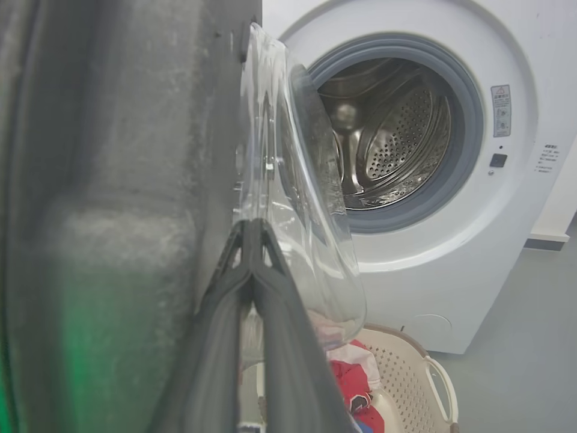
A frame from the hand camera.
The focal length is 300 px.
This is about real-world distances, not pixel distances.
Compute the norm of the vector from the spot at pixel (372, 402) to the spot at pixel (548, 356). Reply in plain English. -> My estimate is 0.510 m.
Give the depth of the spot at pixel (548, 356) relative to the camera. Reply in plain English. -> 0.756 m or so.
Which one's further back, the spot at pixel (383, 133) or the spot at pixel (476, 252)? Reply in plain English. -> The spot at pixel (383, 133), by depth.
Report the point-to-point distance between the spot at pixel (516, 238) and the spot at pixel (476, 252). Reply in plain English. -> Estimated: 0.071 m.
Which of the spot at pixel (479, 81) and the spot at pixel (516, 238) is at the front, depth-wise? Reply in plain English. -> The spot at pixel (479, 81) is in front.
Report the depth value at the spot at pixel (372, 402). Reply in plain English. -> 0.597 m, roughly.
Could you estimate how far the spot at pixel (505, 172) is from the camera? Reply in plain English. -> Roughly 0.516 m from the viewpoint.
